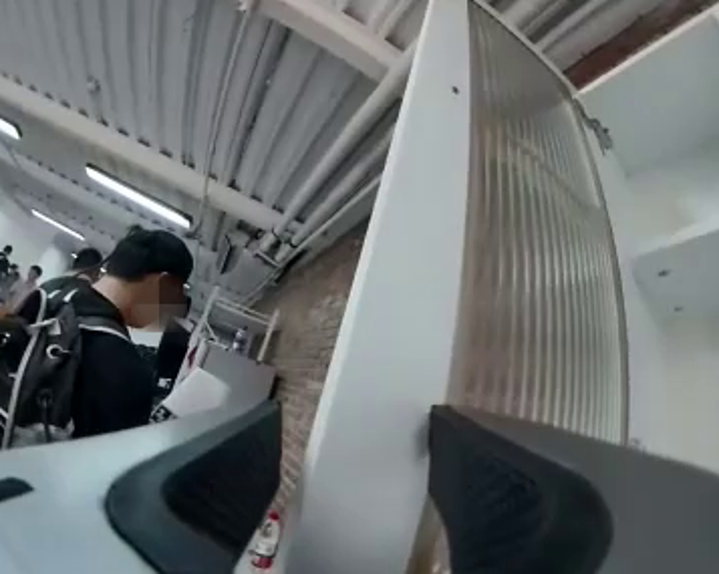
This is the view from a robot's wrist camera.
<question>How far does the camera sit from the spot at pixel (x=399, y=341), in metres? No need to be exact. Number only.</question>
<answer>0.11</answer>
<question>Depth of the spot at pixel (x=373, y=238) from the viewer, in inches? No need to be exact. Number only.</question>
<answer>4</answer>
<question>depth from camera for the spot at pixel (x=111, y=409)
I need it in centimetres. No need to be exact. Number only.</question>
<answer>47</answer>
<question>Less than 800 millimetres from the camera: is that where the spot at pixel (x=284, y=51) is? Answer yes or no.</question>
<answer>no</answer>
